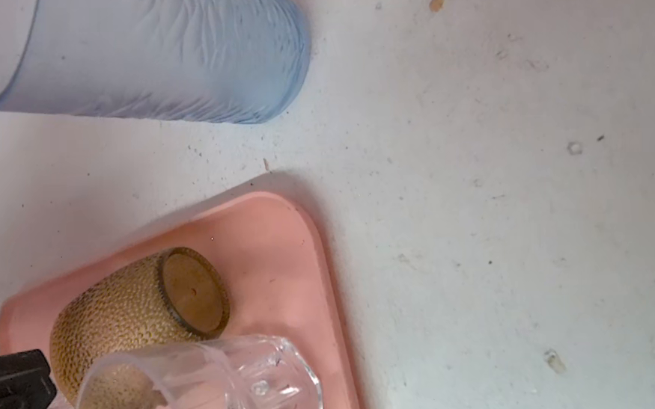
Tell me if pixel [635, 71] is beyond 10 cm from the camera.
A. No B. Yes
B
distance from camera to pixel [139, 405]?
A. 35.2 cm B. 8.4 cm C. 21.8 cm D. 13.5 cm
C
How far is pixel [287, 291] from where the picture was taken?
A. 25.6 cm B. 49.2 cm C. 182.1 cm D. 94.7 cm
A
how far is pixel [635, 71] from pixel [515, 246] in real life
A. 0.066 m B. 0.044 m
A
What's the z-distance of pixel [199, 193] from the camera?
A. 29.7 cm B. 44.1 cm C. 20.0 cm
A
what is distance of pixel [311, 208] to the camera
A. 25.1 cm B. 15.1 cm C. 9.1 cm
A
